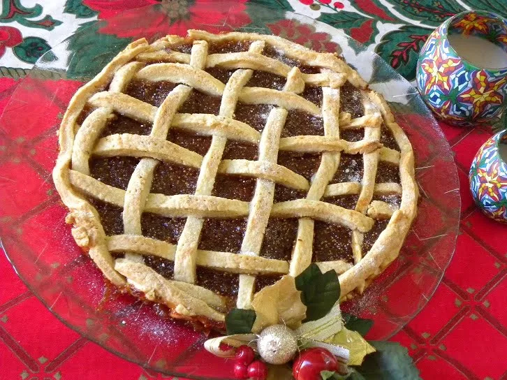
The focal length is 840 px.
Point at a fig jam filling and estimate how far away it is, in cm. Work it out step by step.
Position in the image: (239, 186)
Edge pixels: (91, 167), (399, 178)
Size in pixels = sqrt((399 - 91)^2 + (178 - 167)^2) = 308 px
Actual size ≈ 21.8 cm
Depth = focal length * actual size / size in pixels = 840 * 21.8 / 308 = 59.5 cm
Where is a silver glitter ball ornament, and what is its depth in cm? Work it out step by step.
Position in the image: (277, 344)
Edge pixels: (270, 326), (283, 363)
Size in pixels = sqrt((283 - 270)^2 + (363 - 326)^2) = 39 px
Actual size ≈ 2.4 cm
Depth = focal length * actual size / size in pixels = 840 * 2.4 / 39 = 51.7 cm
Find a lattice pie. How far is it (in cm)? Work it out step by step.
Position in the image: (232, 170)
Edge pixels: (59, 164), (413, 178)
Size in pixels = sqrt((413 - 59)^2 + (178 - 164)^2) = 354 px
Actual size ≈ 25.3 cm
Depth = focal length * actual size / size in pixels = 840 * 25.3 / 354 = 60.0 cm
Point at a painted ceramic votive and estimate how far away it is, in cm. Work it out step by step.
Position in the image: (471, 68)
Edge pixels: (438, 117), (503, 19)
Size in pixels = sqrt((503 - 438)^2 + (117 - 19)^2) = 118 px
Actual size ≈ 9.5 cm
Depth = focal length * actual size / size in pixels = 840 * 9.5 / 118 = 67.6 cm
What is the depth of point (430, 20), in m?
0.783
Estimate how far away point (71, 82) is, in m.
0.634
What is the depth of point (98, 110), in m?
0.601
